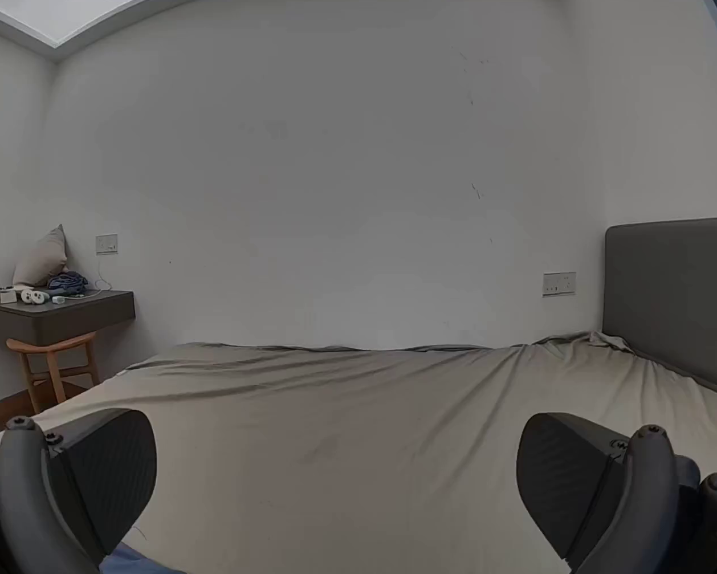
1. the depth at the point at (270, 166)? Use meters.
Roughly 1.27m
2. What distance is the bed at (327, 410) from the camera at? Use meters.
Roughly 0.84m
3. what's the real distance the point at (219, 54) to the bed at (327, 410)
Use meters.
Roughly 1.61m
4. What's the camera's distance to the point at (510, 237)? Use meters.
Roughly 1.25m
